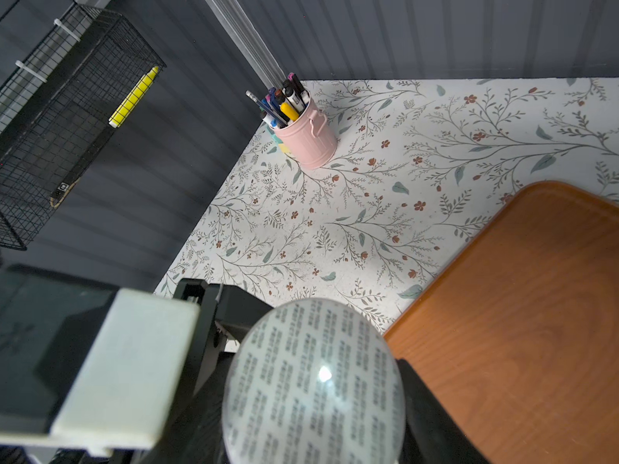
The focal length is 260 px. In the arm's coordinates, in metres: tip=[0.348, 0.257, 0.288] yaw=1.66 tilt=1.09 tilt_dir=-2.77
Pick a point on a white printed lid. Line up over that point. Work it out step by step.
White printed lid: at (314, 395)
Where the gripper would land: (318, 376)
Offset right in the picture ≈ 0.013 m
Offset up in the picture ≈ -0.006 m
Picture right, in the arm's axes = (cos(yaw), sin(yaw)) = (cos(1.66), sin(1.66)) = (-0.089, 0.996)
Picture up, in the arm's axes = (-sin(yaw), cos(yaw)) = (-0.996, -0.089)
Move = offset right · picture right + offset up · picture up = 0.013 · (-0.089, 0.996) + (-0.006) · (-0.996, -0.089) = (0.005, 0.013) m
Goal = tip + move = (0.348, 0.257) + (0.005, 0.013) = (0.353, 0.270) m
Length of the move = √(0.005² + 0.013²) = 0.014 m
Already lined up (within 0.02 m)? 0.014 < 0.02, so yes
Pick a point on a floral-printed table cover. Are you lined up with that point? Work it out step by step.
Floral-printed table cover: at (350, 231)
Where the gripper would land: (318, 376)
Offset right in the picture ≈ -0.081 m (measured in the arm's xy plane; from this camera angle, the point appears right of the landing spot)
Offset up in the picture ≈ 0.222 m
Picture right, in the arm's axes = (cos(yaw), sin(yaw)) = (cos(1.66), sin(1.66)) = (-0.089, 0.996)
Picture up, in the arm's axes = (-sin(yaw), cos(yaw)) = (-0.996, -0.089)
Move = offset right · picture right + offset up · picture up = -0.081 · (-0.089, 0.996) + 0.222 · (-0.996, -0.089) = (-0.214, -0.100) m
Goal = tip + move = (0.348, 0.257) + (-0.214, -0.100) = (0.134, 0.157) m
Length of the move = √((-0.214)² + (-0.100)²) = 0.236 m
Lined up (within 0.02 m)? 0.236 ≥ 0.02, so no
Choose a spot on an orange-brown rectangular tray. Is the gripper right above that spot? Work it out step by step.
Orange-brown rectangular tray: at (549, 339)
Where the gripper would land: (318, 376)
Offset right in the picture ≈ 0.125 m
Offset up in the picture ≈ 0.044 m
Picture right, in the arm's axes = (cos(yaw), sin(yaw)) = (cos(1.66), sin(1.66)) = (-0.089, 0.996)
Picture up, in the arm's axes = (-sin(yaw), cos(yaw)) = (-0.996, -0.089)
Move = offset right · picture right + offset up · picture up = 0.125 · (-0.089, 0.996) + 0.044 · (-0.996, -0.089) = (-0.055, 0.121) m
Goal = tip + move = (0.348, 0.257) + (-0.055, 0.121) = (0.293, 0.378) m
Length of the move = √((-0.055)² + 0.121²) = 0.133 m
Lined up (within 0.02 m)? 0.133 ≥ 0.02, so no
